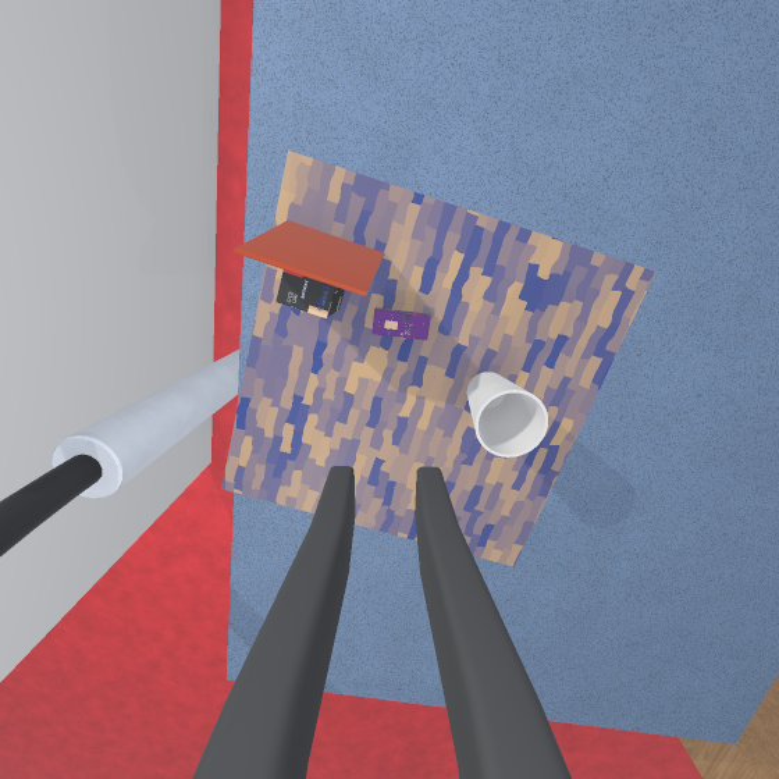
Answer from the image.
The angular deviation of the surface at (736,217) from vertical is 90 deg.
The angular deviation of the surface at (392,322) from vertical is 90 deg.
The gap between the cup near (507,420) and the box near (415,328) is 0.074 meters.
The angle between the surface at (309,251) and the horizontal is 74 deg.
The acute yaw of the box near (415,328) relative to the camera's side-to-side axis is 6 deg.
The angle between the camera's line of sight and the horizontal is 73 deg.
